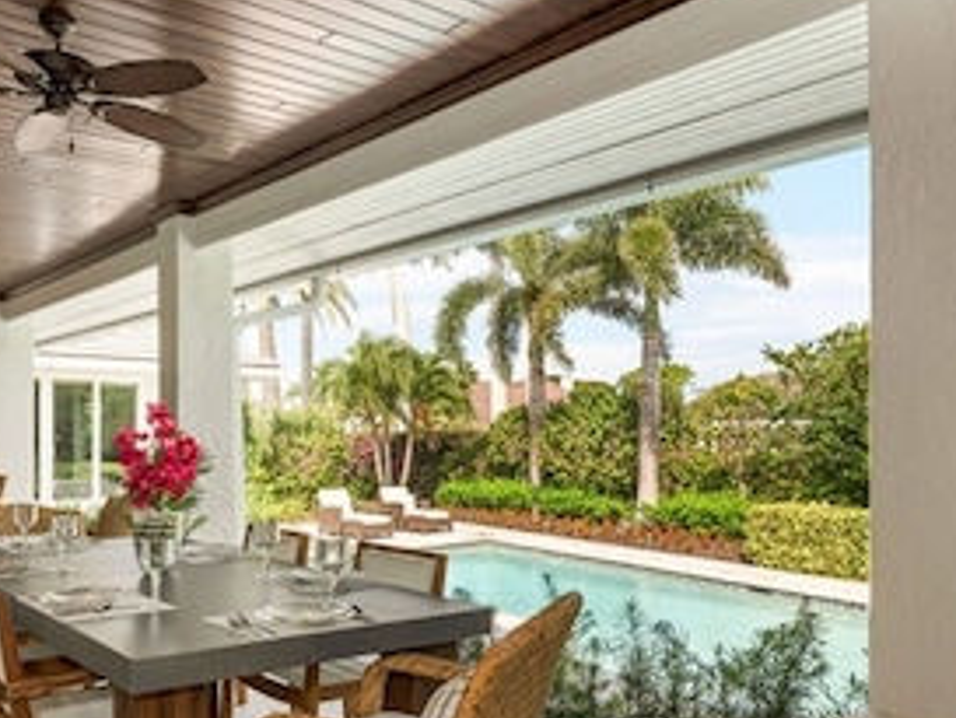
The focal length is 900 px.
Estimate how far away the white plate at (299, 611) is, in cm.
259.6
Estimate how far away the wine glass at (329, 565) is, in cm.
325.4
